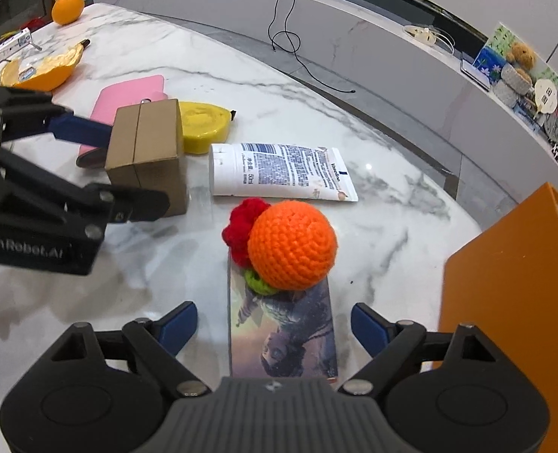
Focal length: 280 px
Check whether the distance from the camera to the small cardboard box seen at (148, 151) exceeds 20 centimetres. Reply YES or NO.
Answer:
NO.
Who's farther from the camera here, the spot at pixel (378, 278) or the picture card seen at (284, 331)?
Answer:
spot at pixel (378, 278)
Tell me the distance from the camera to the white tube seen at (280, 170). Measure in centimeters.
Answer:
19.8
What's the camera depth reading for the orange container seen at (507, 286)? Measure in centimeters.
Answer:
12.6
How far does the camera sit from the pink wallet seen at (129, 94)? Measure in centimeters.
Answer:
21.9
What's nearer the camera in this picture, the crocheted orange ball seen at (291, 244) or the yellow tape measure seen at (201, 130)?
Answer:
crocheted orange ball
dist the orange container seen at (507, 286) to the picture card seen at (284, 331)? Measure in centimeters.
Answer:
13.6
